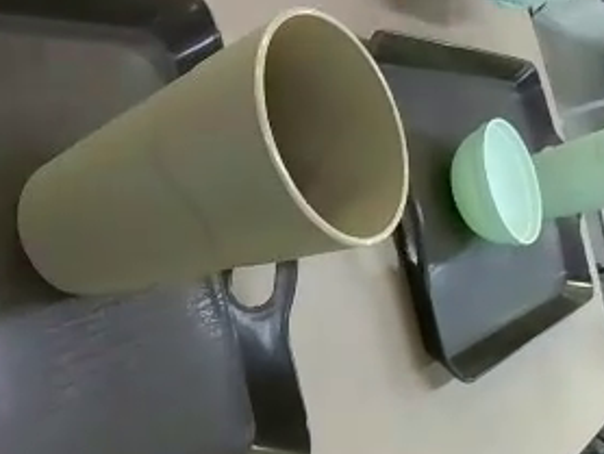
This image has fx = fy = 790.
depth from camera for the tan cup
Answer in inches.
=> 10.0
Does a 5 in opening suffice to grasp the tan cup across its width? Reply YES or NO.
=> YES
How much distance separates the camera from the mint green bowl in inches?
=> 26.5
